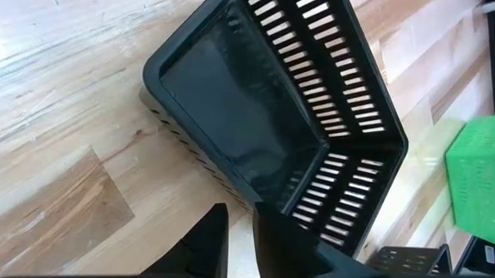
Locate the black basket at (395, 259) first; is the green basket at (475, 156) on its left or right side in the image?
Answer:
right
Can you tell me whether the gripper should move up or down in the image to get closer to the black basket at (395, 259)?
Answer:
down
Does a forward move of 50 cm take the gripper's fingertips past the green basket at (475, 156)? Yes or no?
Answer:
yes
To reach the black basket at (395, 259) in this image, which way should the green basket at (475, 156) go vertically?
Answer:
down
